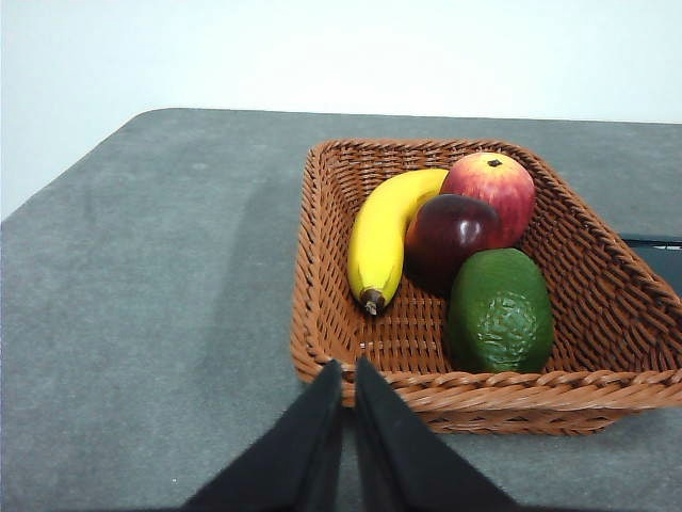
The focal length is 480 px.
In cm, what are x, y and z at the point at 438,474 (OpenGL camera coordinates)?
(1.3, -3.3, -7.3)

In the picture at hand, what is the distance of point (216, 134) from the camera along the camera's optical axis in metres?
0.632

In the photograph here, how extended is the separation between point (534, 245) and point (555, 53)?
0.455 meters

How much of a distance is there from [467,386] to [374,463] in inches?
4.97

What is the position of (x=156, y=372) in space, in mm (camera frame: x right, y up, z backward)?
(-112, -68, -282)

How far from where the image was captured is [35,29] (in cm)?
64.1

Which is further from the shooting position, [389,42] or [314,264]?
[389,42]

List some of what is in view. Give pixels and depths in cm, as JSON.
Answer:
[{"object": "wicker basket", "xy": [321, 268], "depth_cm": 27.2}, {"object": "dark maroon fruit", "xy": [450, 236], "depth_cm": 30.8}, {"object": "red-orange apple", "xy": [492, 189], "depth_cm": 33.9}, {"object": "banana", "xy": [384, 236], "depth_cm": 32.3}, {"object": "avocado", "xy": [500, 312], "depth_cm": 24.4}]

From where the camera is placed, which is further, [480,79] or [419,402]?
[480,79]

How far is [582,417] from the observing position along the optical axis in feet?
0.787

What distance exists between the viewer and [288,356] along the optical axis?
296 millimetres

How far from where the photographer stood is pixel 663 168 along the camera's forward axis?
0.580 metres

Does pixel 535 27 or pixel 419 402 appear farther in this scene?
pixel 535 27

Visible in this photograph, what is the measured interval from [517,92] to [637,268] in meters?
0.520

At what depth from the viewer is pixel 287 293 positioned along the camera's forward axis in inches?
13.69

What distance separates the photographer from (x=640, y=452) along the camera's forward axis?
247mm

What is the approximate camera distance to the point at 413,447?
0.080 metres

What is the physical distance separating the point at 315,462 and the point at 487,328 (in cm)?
17.8
